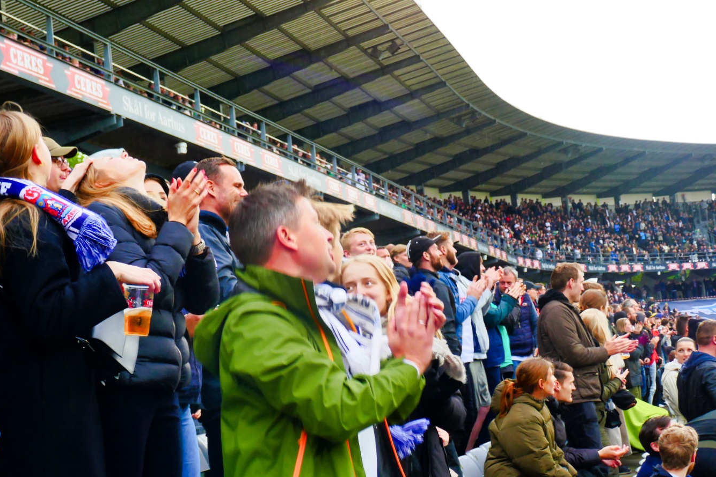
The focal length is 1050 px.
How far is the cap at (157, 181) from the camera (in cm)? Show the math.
Edge pixels: (145, 182), (167, 182)
Actual size ≈ 11.3 cm
Size in pixels = 167 − 145 = 22 px
Depth = focal length × actual size ÷ size in pixels = 1050 × 11.3 ÷ 22 = 539.3 cm
